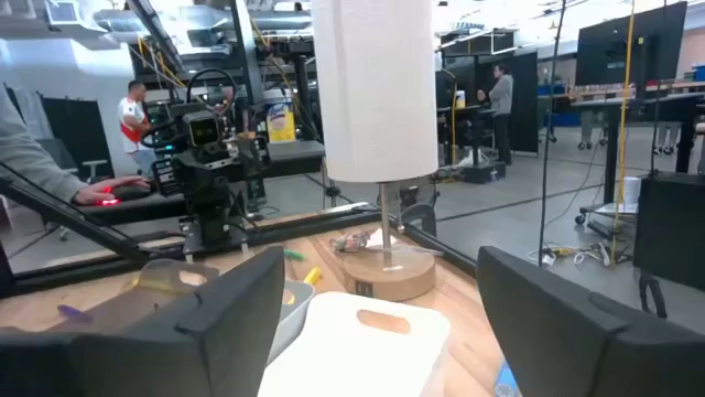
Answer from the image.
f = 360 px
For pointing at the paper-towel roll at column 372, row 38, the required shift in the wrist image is up.
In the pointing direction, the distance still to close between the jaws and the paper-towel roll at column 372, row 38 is 32.9 cm.
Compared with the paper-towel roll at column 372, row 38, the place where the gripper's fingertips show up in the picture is lower.
